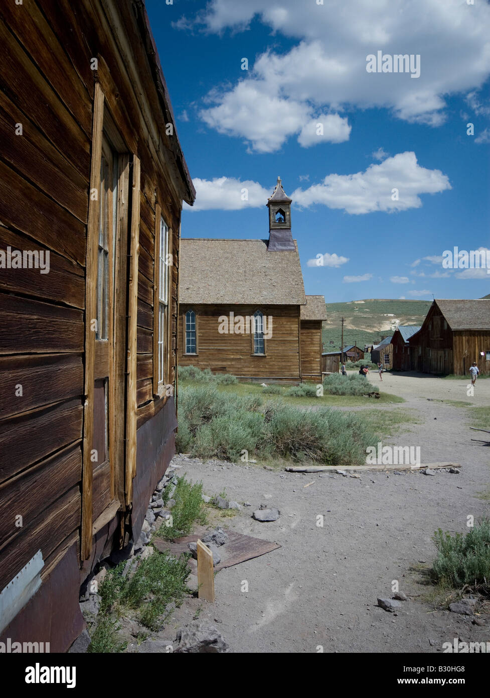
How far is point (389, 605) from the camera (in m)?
3.623
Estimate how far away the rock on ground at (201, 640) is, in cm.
283.6
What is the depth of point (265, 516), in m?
5.684
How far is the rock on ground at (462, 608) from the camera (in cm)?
347.5
